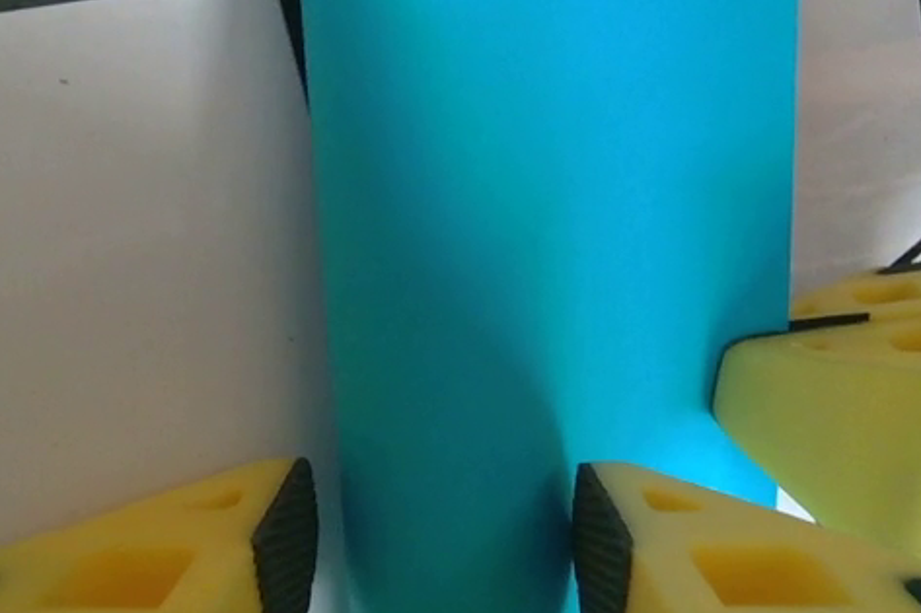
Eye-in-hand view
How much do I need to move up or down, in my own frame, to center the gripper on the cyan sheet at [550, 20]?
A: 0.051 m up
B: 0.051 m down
A

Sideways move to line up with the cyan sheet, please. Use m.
0.013 m to the right

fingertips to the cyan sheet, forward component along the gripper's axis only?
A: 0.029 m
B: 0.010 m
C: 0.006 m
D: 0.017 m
A

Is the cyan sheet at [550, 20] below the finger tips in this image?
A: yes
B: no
B

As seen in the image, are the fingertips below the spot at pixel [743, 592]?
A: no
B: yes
A

